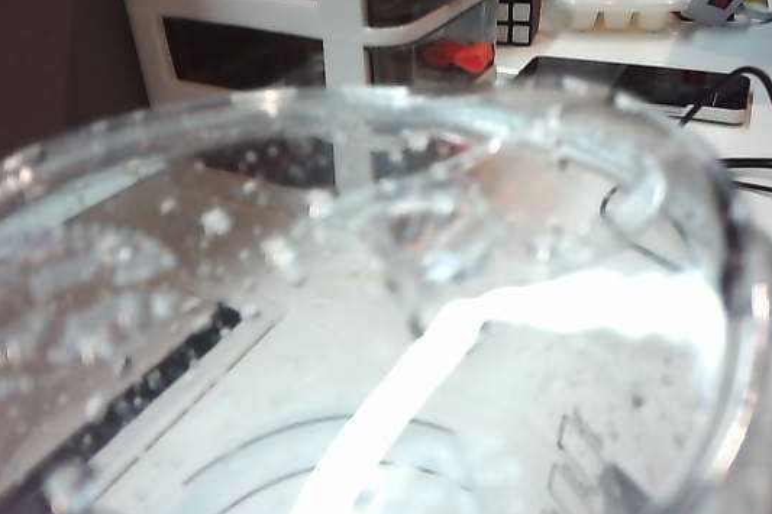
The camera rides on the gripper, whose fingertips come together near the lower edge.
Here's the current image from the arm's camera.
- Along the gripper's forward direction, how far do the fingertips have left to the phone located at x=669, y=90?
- 39.5 cm.
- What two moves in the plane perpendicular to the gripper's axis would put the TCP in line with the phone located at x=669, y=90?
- 19.5 cm to the right and 6.2 cm down.
